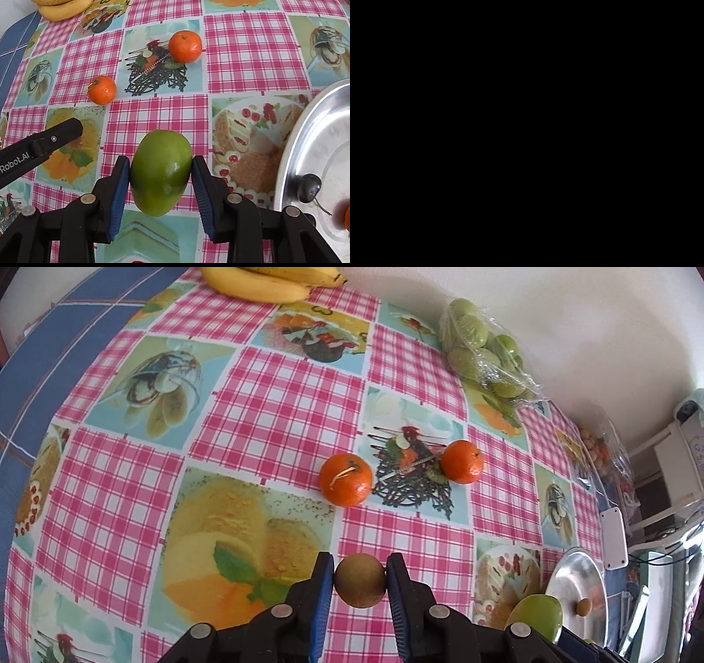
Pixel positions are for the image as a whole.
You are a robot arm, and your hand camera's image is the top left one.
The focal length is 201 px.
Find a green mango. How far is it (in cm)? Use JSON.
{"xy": [161, 173], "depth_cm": 10.4}
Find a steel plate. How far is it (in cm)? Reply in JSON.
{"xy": [322, 127], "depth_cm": 15.8}
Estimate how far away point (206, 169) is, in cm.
9.7
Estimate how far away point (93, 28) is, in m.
0.33
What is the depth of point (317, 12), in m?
0.20
